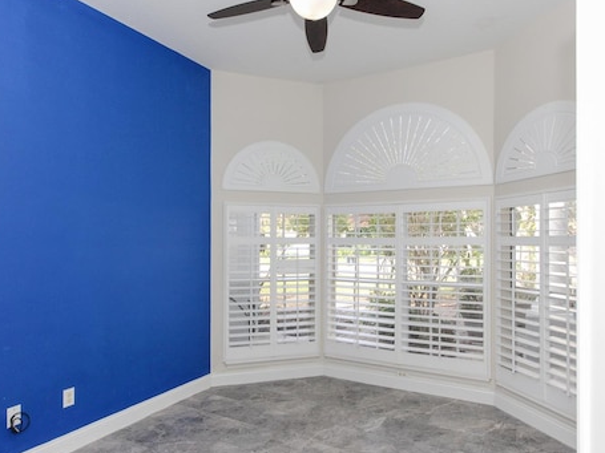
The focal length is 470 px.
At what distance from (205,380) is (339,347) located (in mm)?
1309

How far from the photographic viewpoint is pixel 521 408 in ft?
11.5

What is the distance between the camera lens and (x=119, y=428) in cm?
346

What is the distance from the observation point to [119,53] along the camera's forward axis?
3.57 m

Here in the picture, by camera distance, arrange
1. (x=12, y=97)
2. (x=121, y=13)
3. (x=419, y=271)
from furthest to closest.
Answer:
(x=419, y=271)
(x=121, y=13)
(x=12, y=97)

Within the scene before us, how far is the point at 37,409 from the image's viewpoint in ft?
9.65

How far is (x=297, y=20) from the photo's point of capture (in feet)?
11.5

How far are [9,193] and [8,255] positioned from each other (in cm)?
36

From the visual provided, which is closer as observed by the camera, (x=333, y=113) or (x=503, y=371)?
(x=503, y=371)

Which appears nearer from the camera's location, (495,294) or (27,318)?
(27,318)

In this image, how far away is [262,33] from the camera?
3707mm

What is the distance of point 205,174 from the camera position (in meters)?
4.43

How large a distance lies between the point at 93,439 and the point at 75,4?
2.93 meters

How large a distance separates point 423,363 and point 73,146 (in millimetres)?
3278

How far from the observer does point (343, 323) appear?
4.63m

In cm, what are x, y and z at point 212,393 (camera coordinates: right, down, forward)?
(-80, 149, 423)

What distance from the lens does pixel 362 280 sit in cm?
450

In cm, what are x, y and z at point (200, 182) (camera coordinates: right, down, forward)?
(-93, -40, 437)

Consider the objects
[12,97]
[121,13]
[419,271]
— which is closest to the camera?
[12,97]

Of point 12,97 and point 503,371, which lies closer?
point 12,97

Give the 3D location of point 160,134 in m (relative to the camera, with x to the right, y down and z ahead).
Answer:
(-1.16, -0.75, 3.95)

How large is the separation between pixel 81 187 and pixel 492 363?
3.42m

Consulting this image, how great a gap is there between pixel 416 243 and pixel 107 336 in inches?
104
